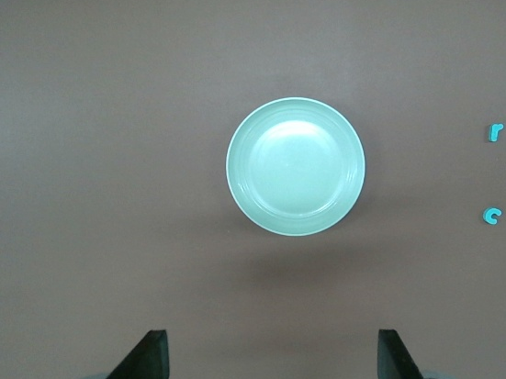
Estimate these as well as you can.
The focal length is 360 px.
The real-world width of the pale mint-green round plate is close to 19.6 cm.
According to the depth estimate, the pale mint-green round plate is 52.0 cm from the camera.
